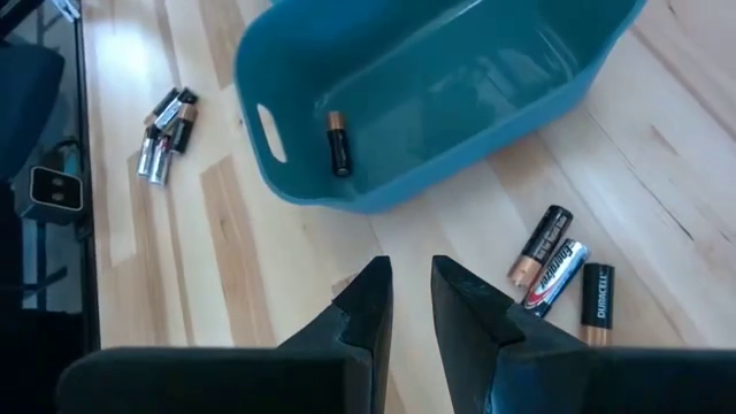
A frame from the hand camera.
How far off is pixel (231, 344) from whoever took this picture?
About 280 mm.

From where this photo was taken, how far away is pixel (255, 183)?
About 315 mm from the camera.

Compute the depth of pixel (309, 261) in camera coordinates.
The camera is 273 mm from pixel (309, 261).

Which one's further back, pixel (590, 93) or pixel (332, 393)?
Pixel (590, 93).

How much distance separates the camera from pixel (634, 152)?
It's roughly 210 mm from the lens.

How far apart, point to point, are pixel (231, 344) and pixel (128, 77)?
Roughly 356 mm.

